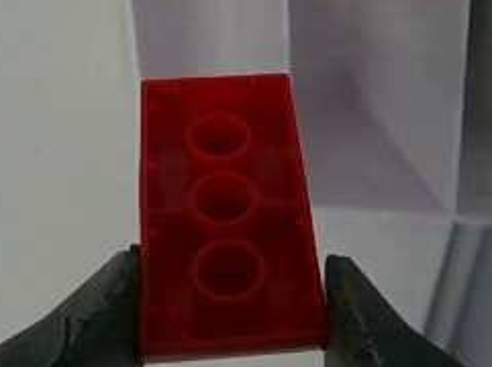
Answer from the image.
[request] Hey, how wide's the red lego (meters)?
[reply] 0.032 m
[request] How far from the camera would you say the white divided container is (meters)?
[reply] 0.242 m
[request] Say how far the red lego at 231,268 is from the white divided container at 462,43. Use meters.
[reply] 0.131 m
